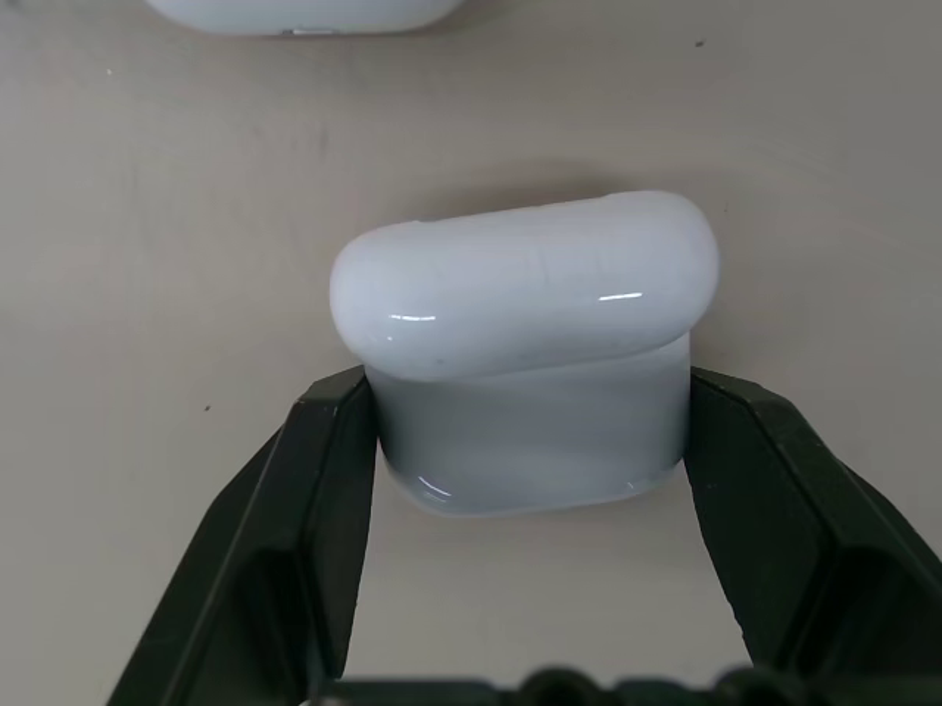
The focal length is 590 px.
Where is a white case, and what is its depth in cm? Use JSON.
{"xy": [527, 366], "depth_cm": 7.9}
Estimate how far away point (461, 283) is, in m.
0.072
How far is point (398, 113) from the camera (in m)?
0.087
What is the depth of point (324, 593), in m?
0.065
